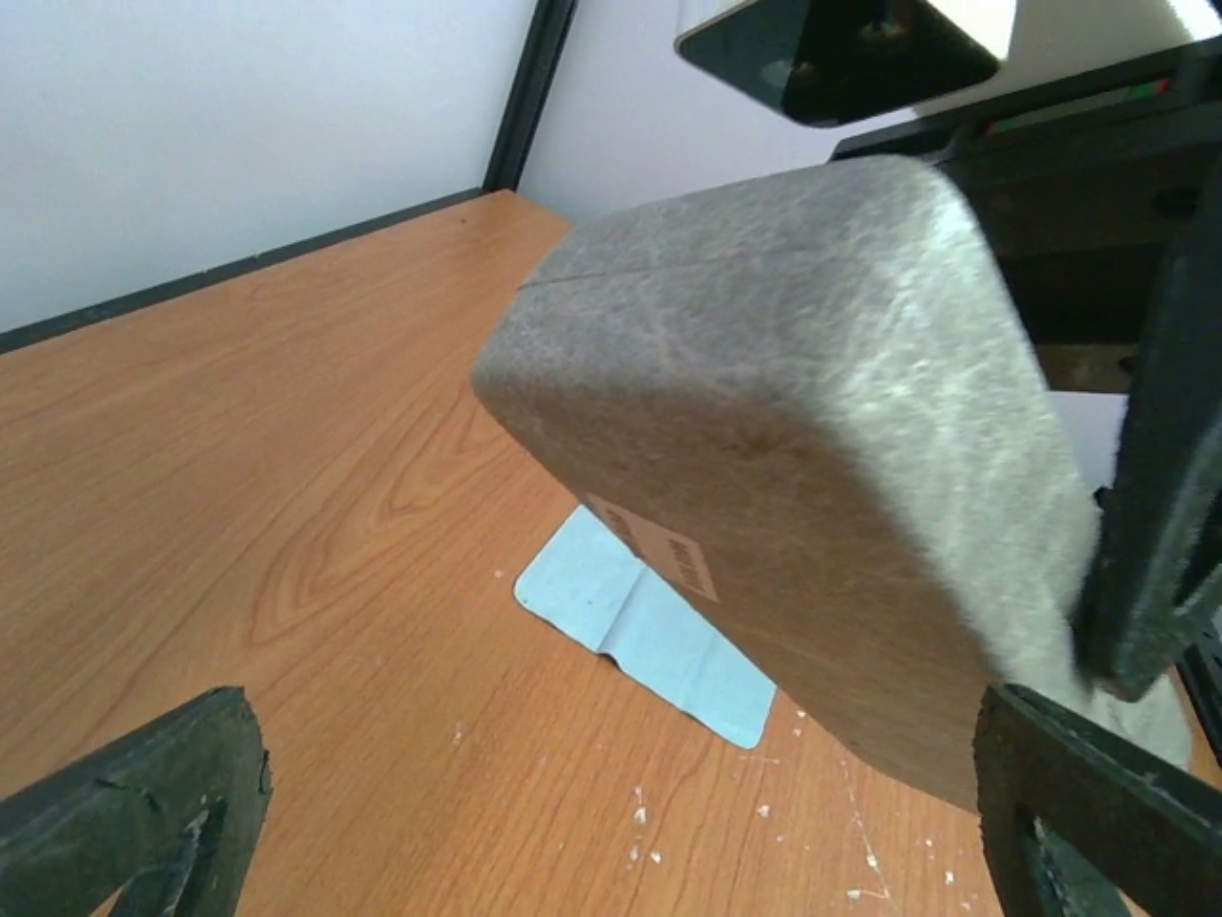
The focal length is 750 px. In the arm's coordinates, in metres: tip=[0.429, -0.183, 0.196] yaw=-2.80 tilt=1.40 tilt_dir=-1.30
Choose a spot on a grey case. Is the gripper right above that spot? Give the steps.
Grey case: pixel (778, 373)
Where the gripper would land: (615, 734)
Error right in the picture ~ -0.005 m, ignoring height (the point only appears right of the landing spot because of the viewpoint)
Error up in the picture ~ 0.001 m
Picture right, in the arm's axes = (cos(yaw), sin(yaw)) = (cos(-2.80), sin(-2.80)) = (-0.942, -0.335)
Picture up, in the arm's axes = (-sin(yaw), cos(yaw)) = (0.335, -0.942)
Move = error right * picture right + error up * picture up = -0.005 * (-0.942, -0.335) + 0.001 * (0.335, -0.942) = (0.005, 0.001) m
Goal = tip + move = (0.429, -0.183) + (0.005, 0.001) = (0.434, -0.182) m
Distance to move = sqrt(0.005**2 + 0.001**2) = 0.005 m
Lined up (within 0.02 m)? 0.005 < 0.02, so yes
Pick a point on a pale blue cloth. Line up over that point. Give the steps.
Pale blue cloth: pixel (587, 587)
Where the gripper would land: (615, 734)
Error right in the picture ~ 0.056 m, ignoring height (the point only appears left of the landing spot because of the viewpoint)
Error up in the picture ~ 0.219 m
Picture right, in the arm's axes = (cos(yaw), sin(yaw)) = (cos(-2.80), sin(-2.80)) = (-0.942, -0.335)
Picture up, in the arm's axes = (-sin(yaw), cos(yaw)) = (0.335, -0.942)
Move = error right * picture right + error up * picture up = 0.056 * (-0.942, -0.335) + 0.219 * (0.335, -0.942) = (0.021, -0.225) m
Goal = tip + move = (0.429, -0.183) + (0.021, -0.225) = (0.450, -0.408) m
Distance to move = sqrt(0.021**2 + (-0.225)**2) = 0.226 m
Lined up before the move (within 0.02 m)? 0.226 >= 0.02, so no
